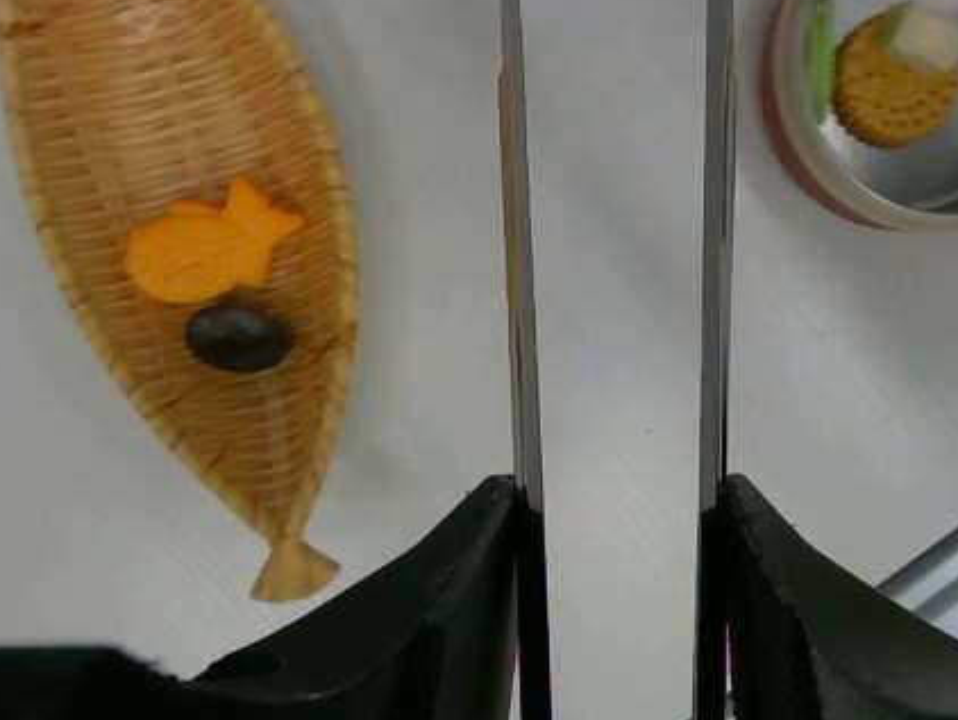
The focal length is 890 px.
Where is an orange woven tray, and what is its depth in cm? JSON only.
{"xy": [157, 85], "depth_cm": 31.6}
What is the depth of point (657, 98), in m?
0.34
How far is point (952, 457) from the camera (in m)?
0.37
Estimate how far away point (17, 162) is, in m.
0.30
